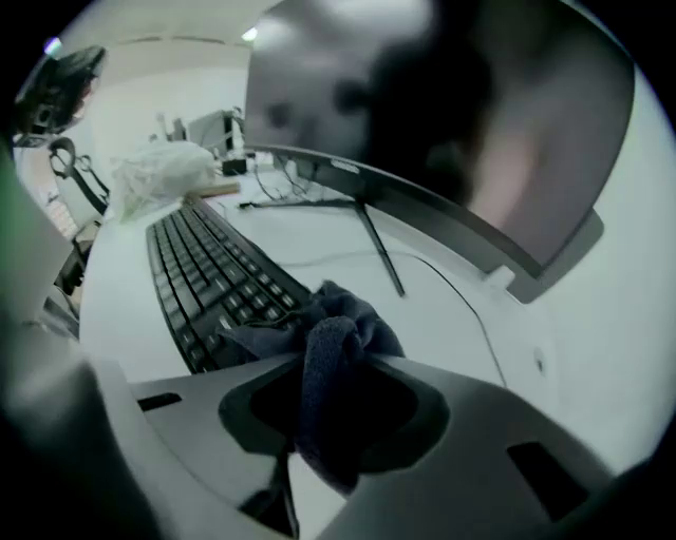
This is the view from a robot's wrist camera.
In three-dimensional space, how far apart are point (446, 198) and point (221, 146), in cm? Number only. 90.7
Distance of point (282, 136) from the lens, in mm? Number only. 227
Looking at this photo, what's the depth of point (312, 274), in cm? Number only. 20.3
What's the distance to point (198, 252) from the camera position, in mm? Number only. 168
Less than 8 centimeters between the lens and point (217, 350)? No
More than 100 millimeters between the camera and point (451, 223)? Yes
